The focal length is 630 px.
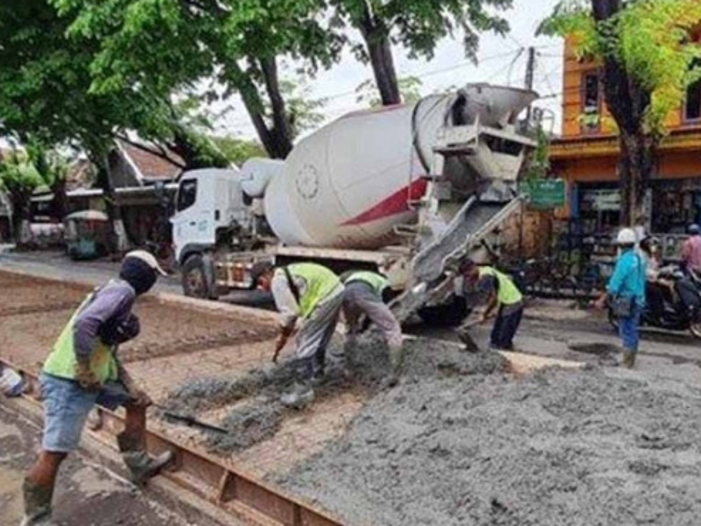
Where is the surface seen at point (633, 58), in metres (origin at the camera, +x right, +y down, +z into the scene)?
(4.69, -3.39, 10.04)

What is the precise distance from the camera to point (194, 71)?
34.6 ft

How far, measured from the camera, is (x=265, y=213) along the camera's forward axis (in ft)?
36.9

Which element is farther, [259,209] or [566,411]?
[259,209]

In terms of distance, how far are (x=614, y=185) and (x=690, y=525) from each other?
13118mm

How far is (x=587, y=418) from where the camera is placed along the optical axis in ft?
14.1

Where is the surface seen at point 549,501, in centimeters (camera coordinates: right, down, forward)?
(104, 124, 325)

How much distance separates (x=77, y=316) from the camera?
372cm

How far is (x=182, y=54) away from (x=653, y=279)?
7719 mm

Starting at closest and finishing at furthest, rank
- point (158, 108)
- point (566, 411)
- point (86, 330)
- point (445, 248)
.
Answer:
point (86, 330), point (566, 411), point (445, 248), point (158, 108)

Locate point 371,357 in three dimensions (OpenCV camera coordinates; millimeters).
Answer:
(217, 922, 6214)

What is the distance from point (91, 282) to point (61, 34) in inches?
192

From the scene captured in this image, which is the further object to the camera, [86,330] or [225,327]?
[225,327]

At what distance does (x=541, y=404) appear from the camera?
15.1 feet

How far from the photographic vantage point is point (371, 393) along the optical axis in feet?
17.6

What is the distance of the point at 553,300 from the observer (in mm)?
12122

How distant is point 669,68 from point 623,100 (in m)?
0.90

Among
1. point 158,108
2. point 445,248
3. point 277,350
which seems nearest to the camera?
point 277,350

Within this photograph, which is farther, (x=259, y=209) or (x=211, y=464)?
(x=259, y=209)

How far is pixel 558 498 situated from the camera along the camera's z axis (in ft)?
10.7

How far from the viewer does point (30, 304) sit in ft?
34.2

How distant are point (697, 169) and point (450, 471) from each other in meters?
12.4

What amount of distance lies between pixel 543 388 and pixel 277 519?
95.3 inches
